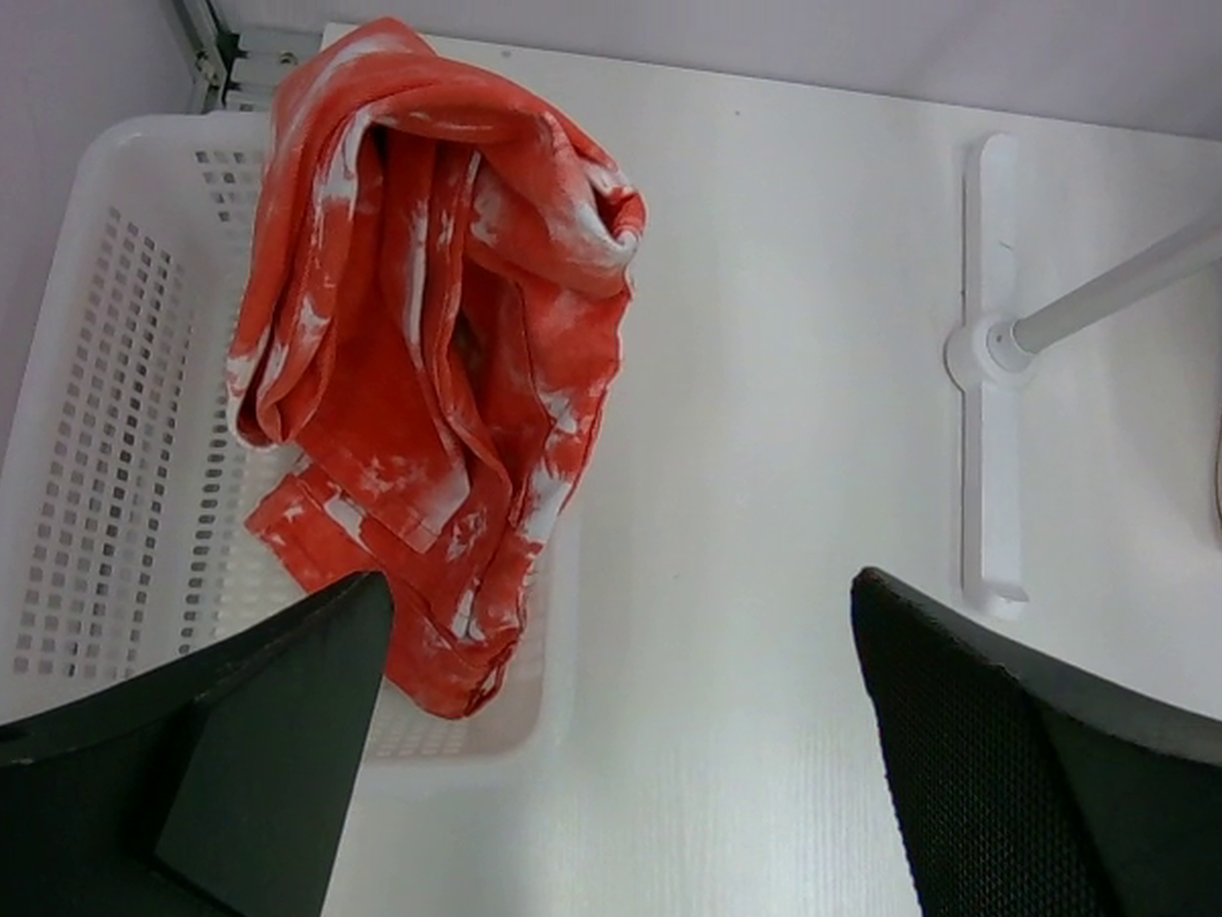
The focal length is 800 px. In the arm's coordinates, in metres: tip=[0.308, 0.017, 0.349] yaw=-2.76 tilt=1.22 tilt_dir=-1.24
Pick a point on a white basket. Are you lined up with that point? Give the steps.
White basket: pixel (120, 562)
Going straight down, the gripper lands at: (550, 700)
Offset right in the picture ≈ -0.229 m
Offset up in the picture ≈ 0.074 m
Picture right, in the arm's axes = (cos(yaw), sin(yaw)) = (cos(-2.76), sin(-2.76)) = (-0.928, -0.372)
Picture up, in the arm's axes = (-sin(yaw), cos(yaw)) = (0.372, -0.928)
Move = offset right × picture right + offset up × picture up = -0.229 × (-0.928, -0.372) + 0.074 × (0.372, -0.928) = (0.240, 0.017) m
New position = tip + move = (0.308, 0.017) + (0.240, 0.017) = (0.548, 0.034) m
Distance to move = √(0.240² + 0.017²) = 0.241 m
Lined up (within 0.02 m)? 0.241 ≥ 0.02, so no
